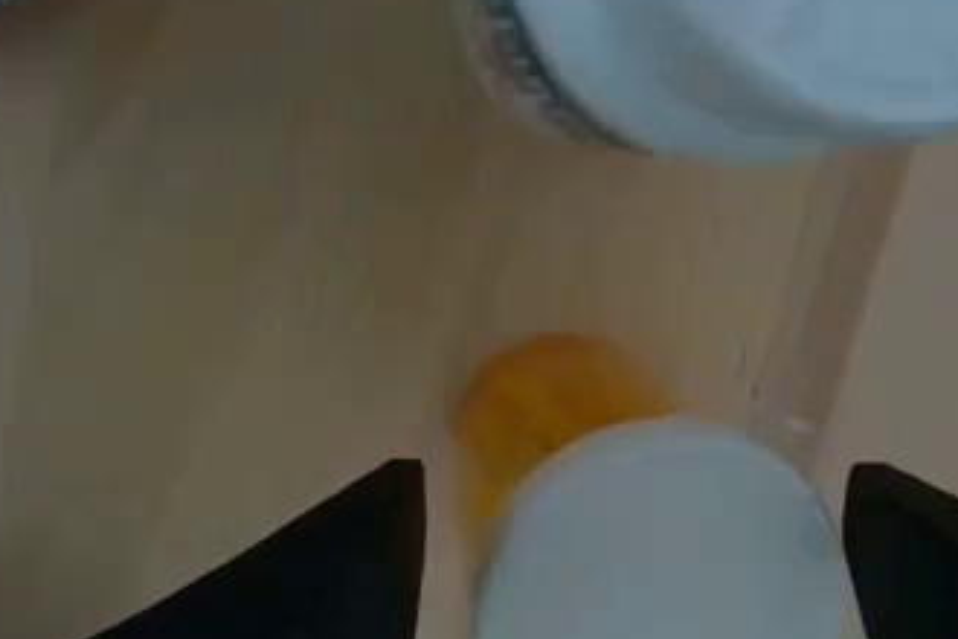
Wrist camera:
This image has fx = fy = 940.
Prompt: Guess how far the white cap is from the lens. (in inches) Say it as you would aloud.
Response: four inches

